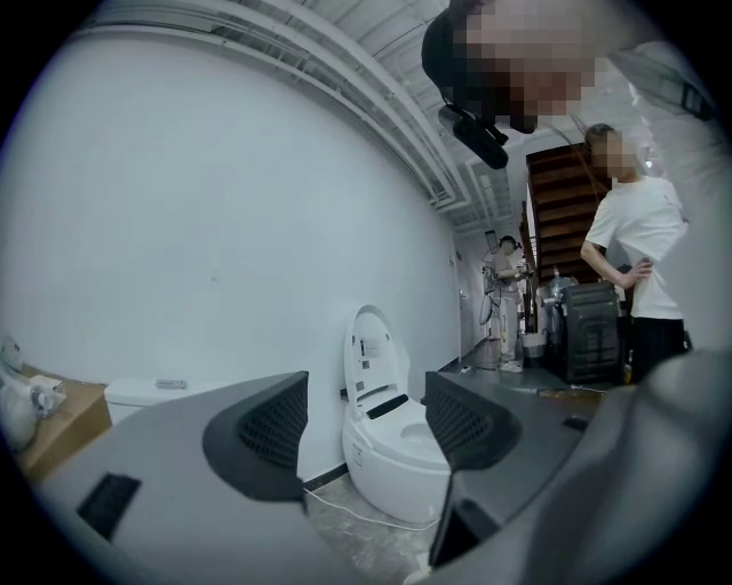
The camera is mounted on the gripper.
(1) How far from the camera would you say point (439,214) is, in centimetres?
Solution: Approximately 235.0 centimetres.
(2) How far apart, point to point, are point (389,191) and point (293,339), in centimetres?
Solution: approx 139.5 centimetres
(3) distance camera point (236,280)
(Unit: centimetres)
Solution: Around 53.9 centimetres.
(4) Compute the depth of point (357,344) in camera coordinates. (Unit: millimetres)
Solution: Looks like 815 millimetres.
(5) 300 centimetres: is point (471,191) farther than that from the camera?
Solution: no
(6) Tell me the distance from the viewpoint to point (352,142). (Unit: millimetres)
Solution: Roughly 1122 millimetres.
